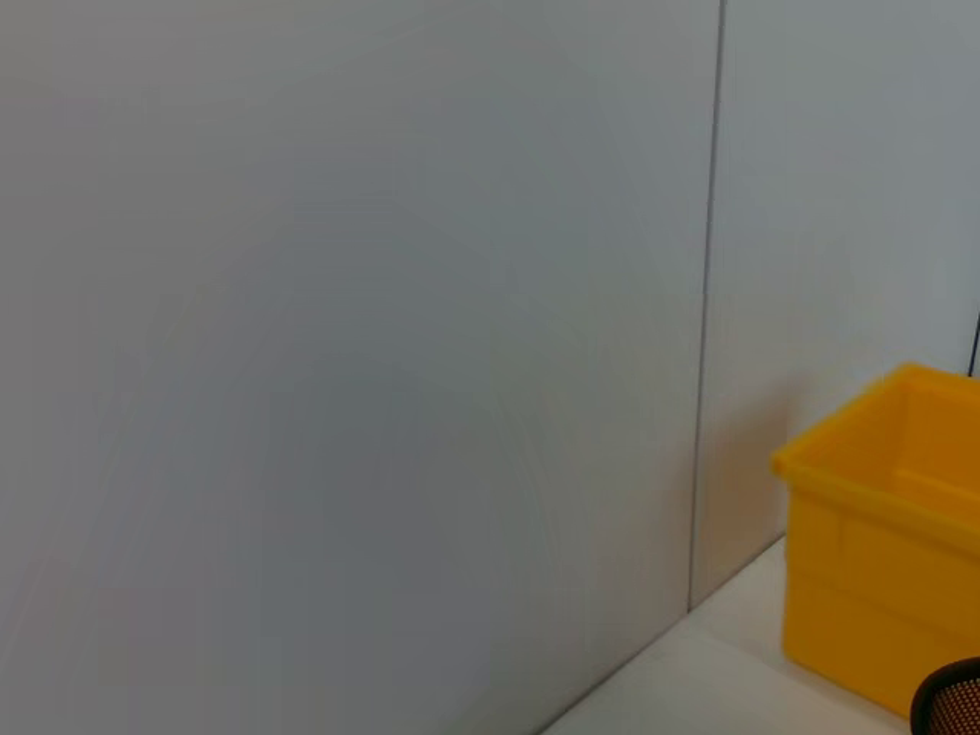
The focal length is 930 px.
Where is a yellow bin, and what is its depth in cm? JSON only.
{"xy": [882, 539], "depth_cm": 39.4}
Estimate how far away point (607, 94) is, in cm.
34.9
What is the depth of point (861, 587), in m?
0.412
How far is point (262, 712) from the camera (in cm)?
30.9
